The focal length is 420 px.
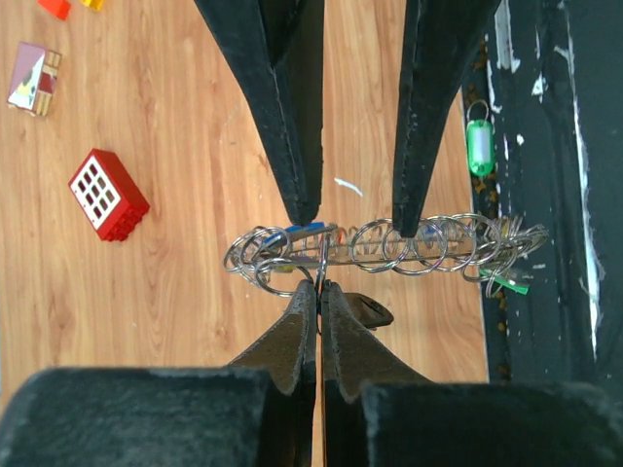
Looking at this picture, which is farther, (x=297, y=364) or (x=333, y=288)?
(x=333, y=288)

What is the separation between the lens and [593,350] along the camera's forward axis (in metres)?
0.311

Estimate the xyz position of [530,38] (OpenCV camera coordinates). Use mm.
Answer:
(179, -160, 337)

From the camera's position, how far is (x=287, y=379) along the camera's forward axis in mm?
68

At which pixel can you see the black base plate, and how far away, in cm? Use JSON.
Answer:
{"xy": [566, 195], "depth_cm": 32.3}

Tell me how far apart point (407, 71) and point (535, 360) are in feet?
1.083

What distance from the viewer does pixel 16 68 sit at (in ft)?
1.985

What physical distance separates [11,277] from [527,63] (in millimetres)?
725

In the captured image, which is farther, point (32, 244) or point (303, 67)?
point (32, 244)

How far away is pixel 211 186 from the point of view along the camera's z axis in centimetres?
47.5

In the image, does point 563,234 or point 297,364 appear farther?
point 563,234

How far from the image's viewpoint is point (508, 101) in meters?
0.345

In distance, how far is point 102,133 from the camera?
0.554m

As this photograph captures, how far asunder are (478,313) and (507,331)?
2.7cm

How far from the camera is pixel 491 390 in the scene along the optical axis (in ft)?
0.109

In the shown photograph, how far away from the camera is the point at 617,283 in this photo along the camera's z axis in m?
0.306

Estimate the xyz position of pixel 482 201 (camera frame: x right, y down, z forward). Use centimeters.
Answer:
(14.7, -2.7, 35.8)

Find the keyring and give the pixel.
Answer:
(390, 255)

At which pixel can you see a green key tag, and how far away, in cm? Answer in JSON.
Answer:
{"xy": [480, 147], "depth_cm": 35.8}

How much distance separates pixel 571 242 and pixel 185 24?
0.465 meters
